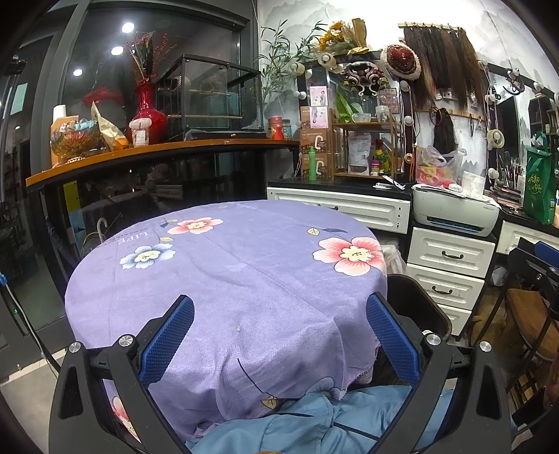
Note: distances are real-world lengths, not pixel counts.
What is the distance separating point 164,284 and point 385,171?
3.824ft

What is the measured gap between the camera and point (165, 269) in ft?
1.160

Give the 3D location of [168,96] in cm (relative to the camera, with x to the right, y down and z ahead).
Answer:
(-64.1, -79.4, 91.6)

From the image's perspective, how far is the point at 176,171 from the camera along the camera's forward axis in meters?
2.187

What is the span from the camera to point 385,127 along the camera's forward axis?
0.898m

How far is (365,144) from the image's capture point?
101.2 cm

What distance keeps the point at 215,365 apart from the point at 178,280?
18.8 cm

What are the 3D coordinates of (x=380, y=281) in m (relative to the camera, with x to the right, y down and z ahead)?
(0.157, 0.073, 0.305)

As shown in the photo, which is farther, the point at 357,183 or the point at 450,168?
the point at 357,183

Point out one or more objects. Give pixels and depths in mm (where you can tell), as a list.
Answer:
- purple cloth (227, 279): 319 mm
- red vase (149, 112): 826 mm
- wooden shelf (157, 148): 684 mm
- glass case (210, 96)

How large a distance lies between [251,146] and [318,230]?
2.822ft

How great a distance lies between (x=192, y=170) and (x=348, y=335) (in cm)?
224.6

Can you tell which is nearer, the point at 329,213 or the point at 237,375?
the point at 237,375

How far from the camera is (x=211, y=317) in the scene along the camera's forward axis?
9.34 inches

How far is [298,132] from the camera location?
1349mm

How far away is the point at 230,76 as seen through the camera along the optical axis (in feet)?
3.850

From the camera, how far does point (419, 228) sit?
0.786m

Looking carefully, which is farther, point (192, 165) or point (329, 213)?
point (192, 165)
